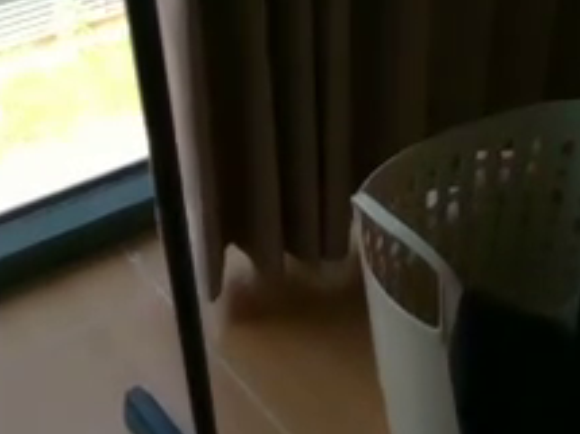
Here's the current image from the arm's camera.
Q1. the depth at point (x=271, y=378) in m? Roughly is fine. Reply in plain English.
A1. Looks like 1.17 meters.

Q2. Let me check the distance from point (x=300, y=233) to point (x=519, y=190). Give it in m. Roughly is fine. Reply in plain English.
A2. Straight line: 0.30 meters.

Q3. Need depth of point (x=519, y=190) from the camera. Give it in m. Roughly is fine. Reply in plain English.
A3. Looks like 1.10 meters.

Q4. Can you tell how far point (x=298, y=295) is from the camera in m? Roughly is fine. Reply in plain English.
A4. Estimated at 1.30 meters.

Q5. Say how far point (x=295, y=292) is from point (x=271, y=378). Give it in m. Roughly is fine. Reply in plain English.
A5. 0.17 meters or so.

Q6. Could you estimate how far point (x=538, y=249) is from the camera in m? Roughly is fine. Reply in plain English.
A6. That's 1.14 meters.

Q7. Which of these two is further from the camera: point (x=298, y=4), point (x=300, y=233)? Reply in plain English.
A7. Point (x=300, y=233), it's more distant.

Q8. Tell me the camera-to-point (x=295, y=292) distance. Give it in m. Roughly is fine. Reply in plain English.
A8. Depth: 1.30 meters.

